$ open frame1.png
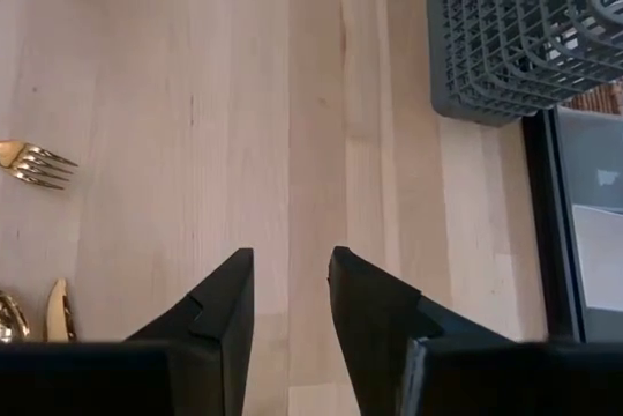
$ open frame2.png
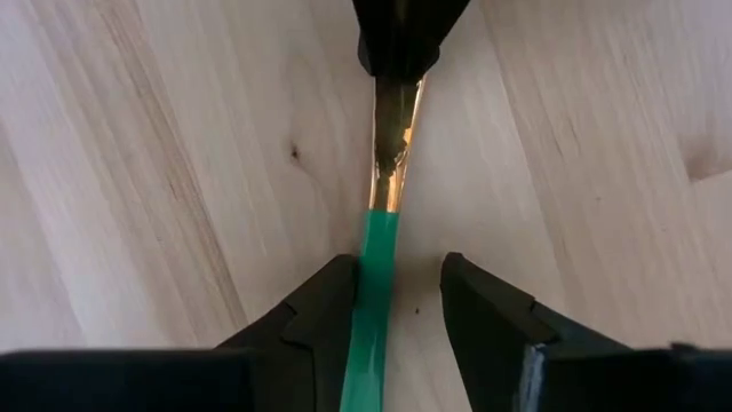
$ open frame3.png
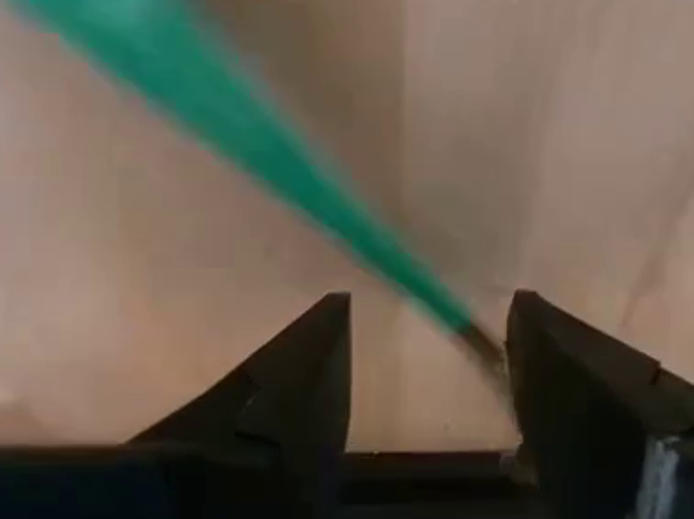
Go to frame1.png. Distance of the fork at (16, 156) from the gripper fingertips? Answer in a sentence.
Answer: It's 8.1 inches.
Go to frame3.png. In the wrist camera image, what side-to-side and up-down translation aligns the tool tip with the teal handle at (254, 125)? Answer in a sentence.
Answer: The offset is 1.1 inches left and 1.6 inches up.
